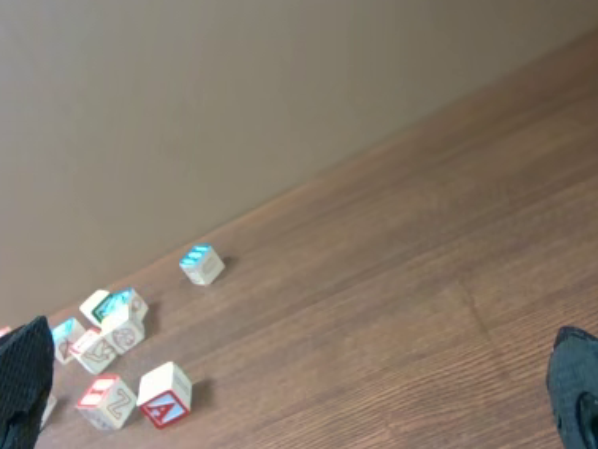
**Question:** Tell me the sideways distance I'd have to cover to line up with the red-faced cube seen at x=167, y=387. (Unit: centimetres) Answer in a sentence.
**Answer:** The left-right offset of the red-faced cube seen at x=167, y=387 with respect to the end effector is 10.0 cm left.

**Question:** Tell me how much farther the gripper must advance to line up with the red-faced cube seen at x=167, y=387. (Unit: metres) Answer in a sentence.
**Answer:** The gripper's remaining advance to be level with the red-faced cube seen at x=167, y=387 is 0.202 m.

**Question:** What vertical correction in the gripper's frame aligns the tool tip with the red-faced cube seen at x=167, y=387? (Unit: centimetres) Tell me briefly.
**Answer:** Shift 23.7 cm down.

